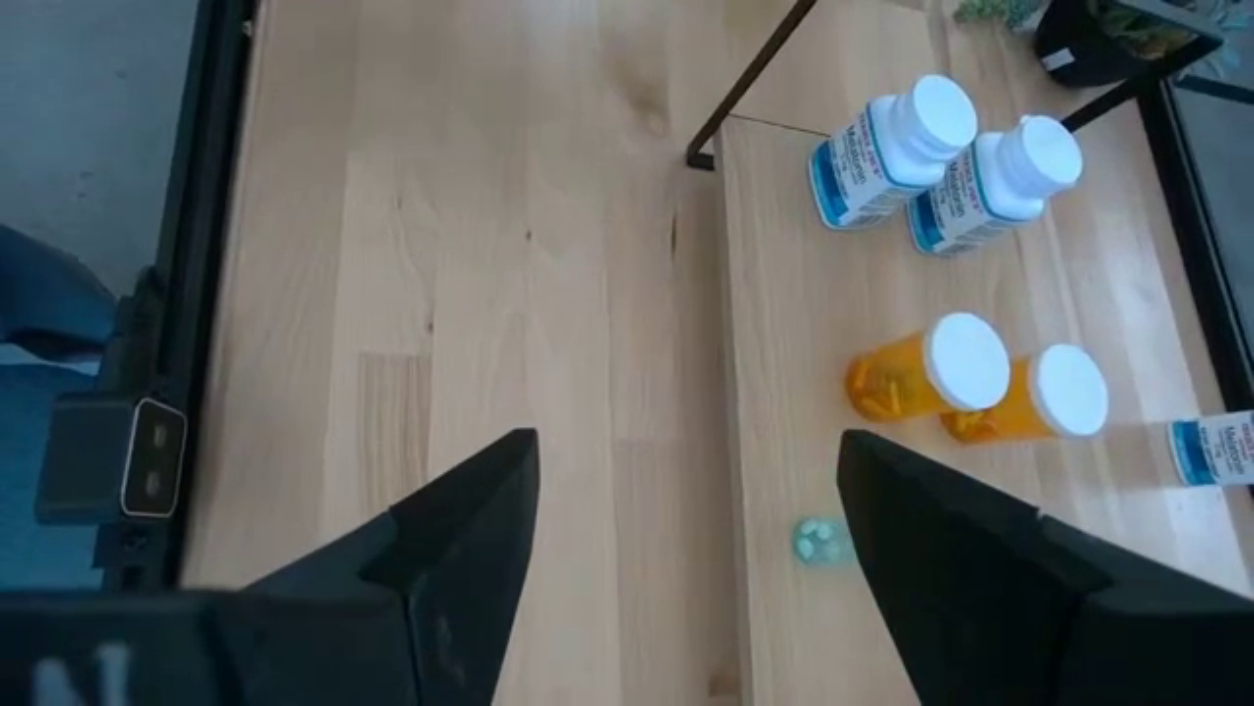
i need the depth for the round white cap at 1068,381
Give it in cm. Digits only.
30.2
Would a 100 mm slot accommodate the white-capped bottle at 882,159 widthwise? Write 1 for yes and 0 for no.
1
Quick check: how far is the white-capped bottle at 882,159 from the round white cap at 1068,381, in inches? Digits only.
5.5
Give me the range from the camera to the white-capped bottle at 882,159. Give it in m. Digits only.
0.317
